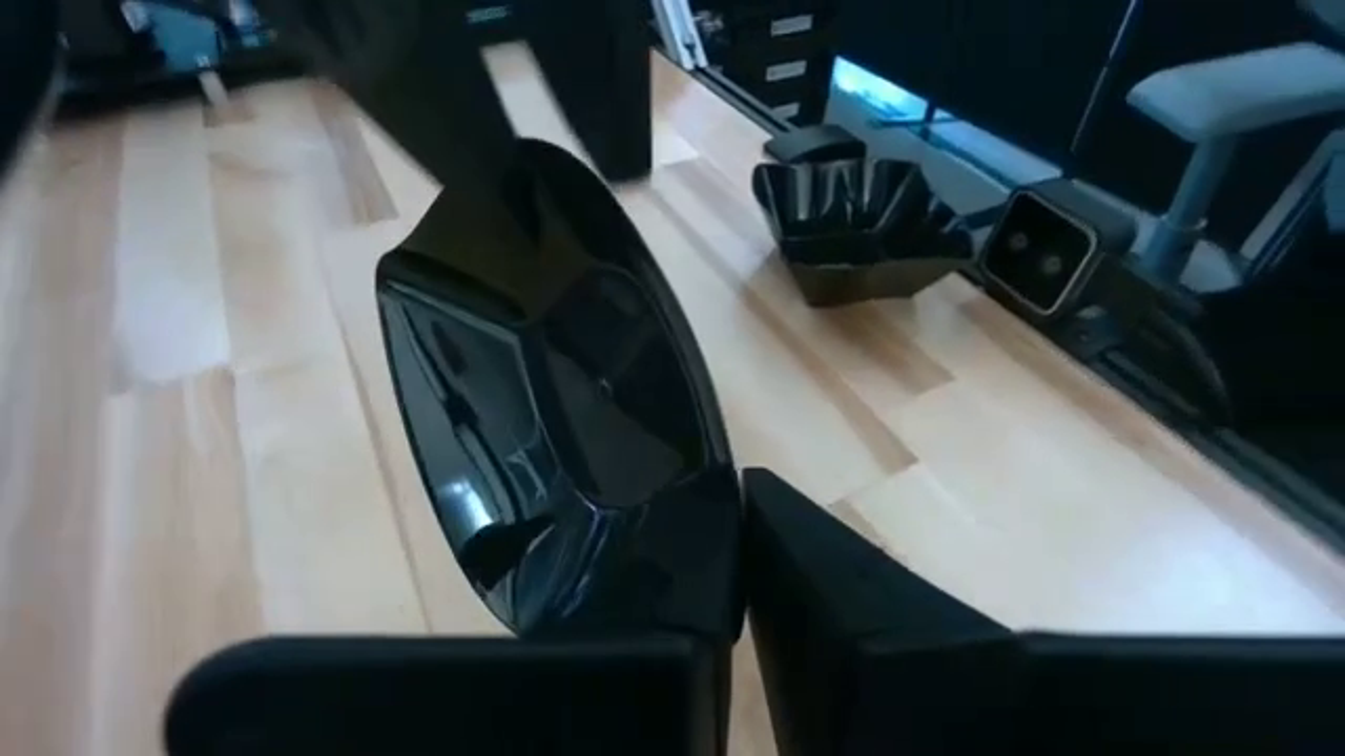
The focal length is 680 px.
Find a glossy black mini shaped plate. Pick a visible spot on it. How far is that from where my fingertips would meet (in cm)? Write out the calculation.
Where the fingertips would meet: at (740, 504), depth ≈ 11.0 cm
Glossy black mini shaped plate: at (871, 234), depth ≈ 32.6 cm
Forward = object depth - fingertip depth = 32.6 - 11.0 = 21.6 cm
Right of the fingertips ≈ 8.3 cm
Down from the fingertips ≈ -9.2 cm
Distance = sqrt(forward^2 + right^2 + down^2) = sqrt(21.6^2 + 8.3^2 + (-9.2)^2) = 24.9 cm
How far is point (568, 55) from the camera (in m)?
0.129
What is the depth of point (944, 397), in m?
0.276
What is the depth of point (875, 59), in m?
2.367
